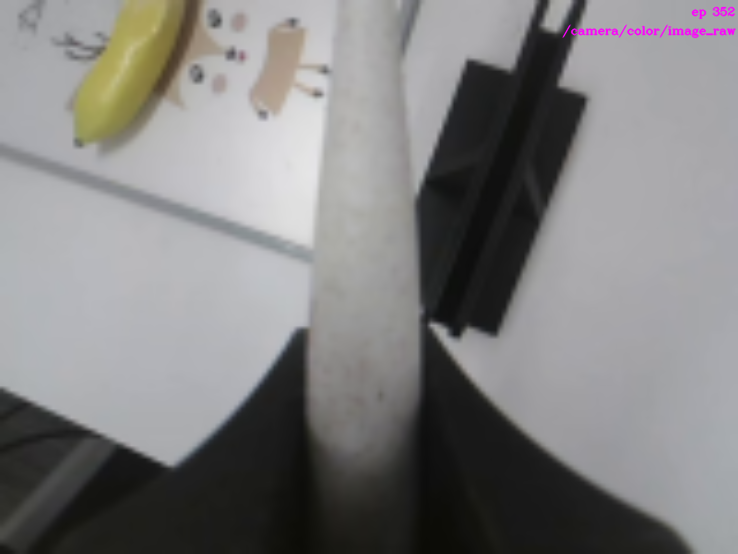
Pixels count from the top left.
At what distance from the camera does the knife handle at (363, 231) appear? Its depth is about 9.5 cm.
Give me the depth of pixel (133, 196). Somewhere near 39.2 cm.
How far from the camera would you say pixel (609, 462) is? Somewhere near 35.3 cm.
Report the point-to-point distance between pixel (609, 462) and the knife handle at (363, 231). Close to 32.6 cm.
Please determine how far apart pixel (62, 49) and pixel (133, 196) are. Approximately 11.5 cm.
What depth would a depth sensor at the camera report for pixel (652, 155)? Depth: 34.9 cm.
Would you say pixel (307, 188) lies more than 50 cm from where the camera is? no
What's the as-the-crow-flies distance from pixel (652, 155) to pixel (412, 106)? My estimate is 15.1 cm.
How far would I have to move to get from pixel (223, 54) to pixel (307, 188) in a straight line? About 10.7 cm.
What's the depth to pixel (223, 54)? Close to 38.0 cm.
